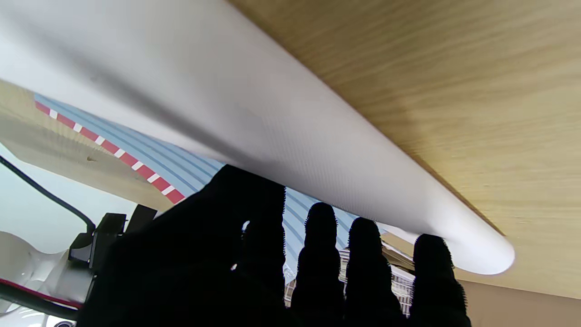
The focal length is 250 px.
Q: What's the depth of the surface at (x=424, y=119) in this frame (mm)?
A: 90mm
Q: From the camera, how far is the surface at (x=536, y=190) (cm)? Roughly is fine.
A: 11cm
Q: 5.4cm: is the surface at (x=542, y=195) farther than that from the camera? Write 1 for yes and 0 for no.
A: 1
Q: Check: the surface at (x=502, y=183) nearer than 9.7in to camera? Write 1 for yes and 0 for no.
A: 1
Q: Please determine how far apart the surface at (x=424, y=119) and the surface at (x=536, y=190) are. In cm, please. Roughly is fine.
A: 7cm
